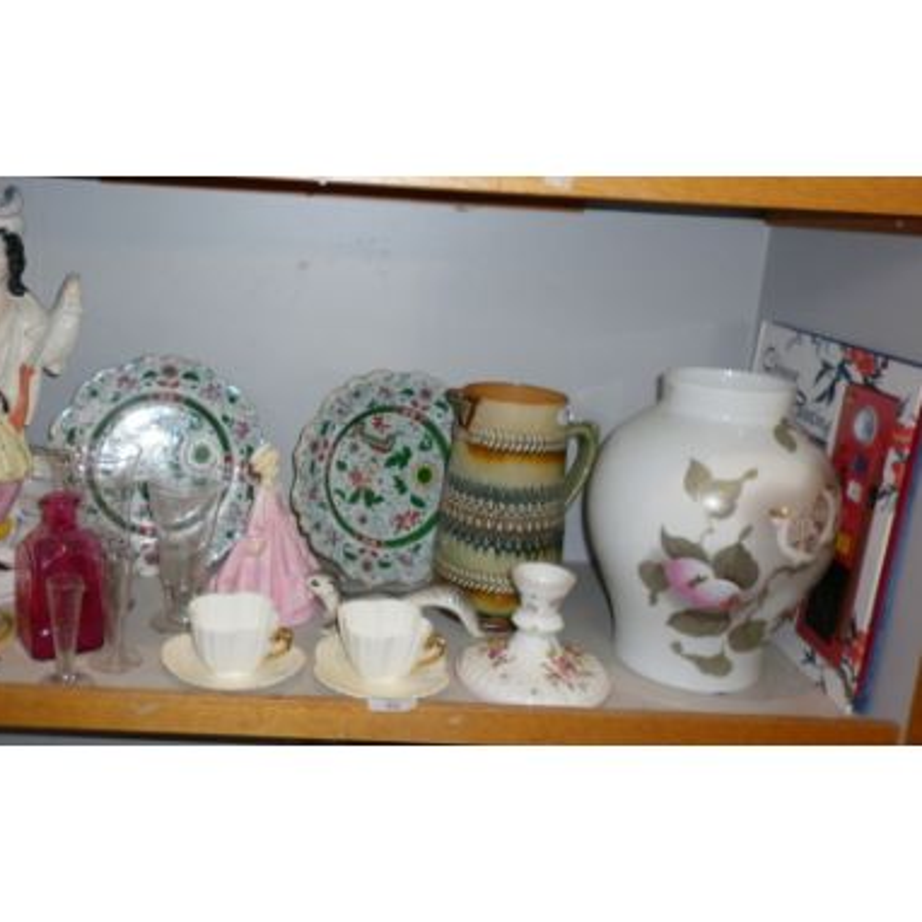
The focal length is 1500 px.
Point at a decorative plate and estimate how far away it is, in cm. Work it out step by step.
Location: (375, 476)
Edges: (360, 587), (389, 372)
Span in pixels = sqrt((389 - 360)**2 + (587 - 372)**2) = 217 px
True span ~ 23.0 cm
Distance = focal length * true span / span in pixels = 1500 * 23.0 / 217 = 159.0 cm
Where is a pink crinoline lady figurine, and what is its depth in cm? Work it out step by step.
Location: (271, 551)
Edges: (259, 450), (283, 623)
Span in pixels = sqrt((283 - 259)**2 + (623 - 450)**2) = 175 px
True span ~ 17.4 cm
Distance = focal length * true span / span in pixels = 1500 * 17.4 / 175 = 149.1 cm
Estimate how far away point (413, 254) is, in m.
1.638
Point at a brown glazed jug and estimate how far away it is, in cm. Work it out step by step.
Location: (508, 488)
Edges: (481, 623), (529, 384)
Span in pixels = sqrt((529 - 481)**2 + (623 - 384)**2) = 244 px
True span ~ 24.1 cm
Distance = focal length * true span / span in pixels = 1500 * 24.1 / 244 = 148.2 cm
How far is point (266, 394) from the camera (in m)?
1.675
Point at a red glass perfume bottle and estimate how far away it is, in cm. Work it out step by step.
Location: (51, 561)
Edges: (51, 657), (61, 491)
Span in pixels = sqrt((61 - 51)**2 + (657 - 491)**2) = 166 px
True span ~ 16.0 cm
Distance = focal length * true span / span in pixels = 1500 * 16.0 / 166 = 144.6 cm
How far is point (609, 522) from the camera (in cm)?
138.7
